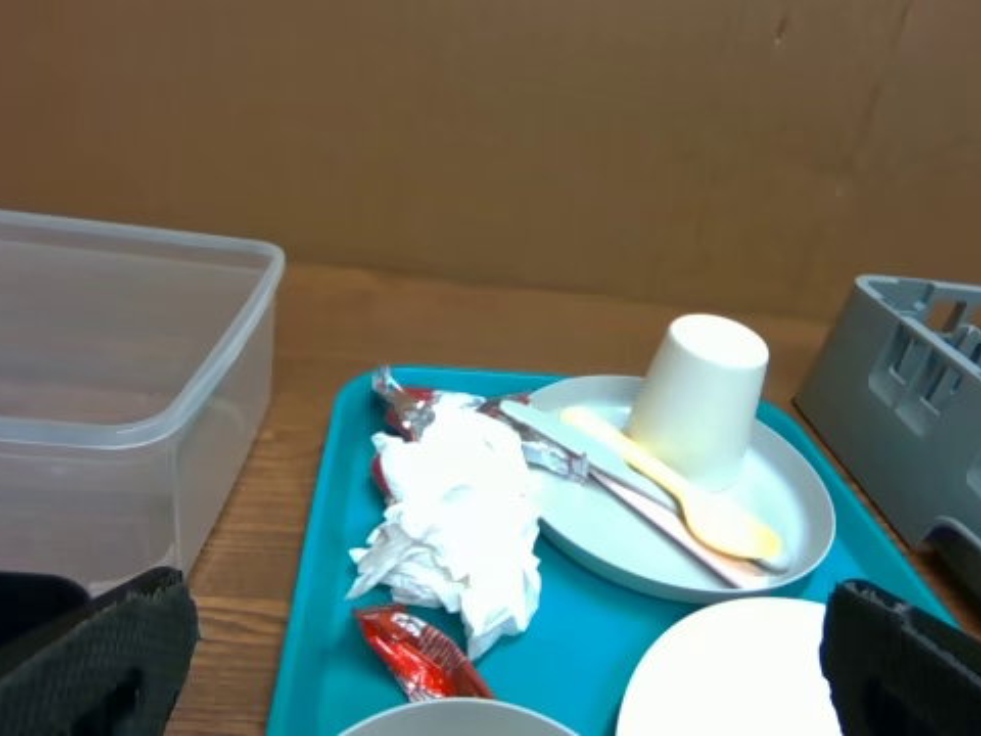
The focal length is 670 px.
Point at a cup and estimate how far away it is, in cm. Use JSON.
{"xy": [702, 387], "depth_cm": 36.4}
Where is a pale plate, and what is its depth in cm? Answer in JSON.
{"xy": [601, 534], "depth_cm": 34.0}
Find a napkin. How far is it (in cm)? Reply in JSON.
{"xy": [452, 540], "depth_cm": 27.5}
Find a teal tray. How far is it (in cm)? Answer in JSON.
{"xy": [556, 671], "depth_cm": 27.6}
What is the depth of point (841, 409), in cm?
45.4
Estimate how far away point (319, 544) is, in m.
0.307
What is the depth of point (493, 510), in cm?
29.3
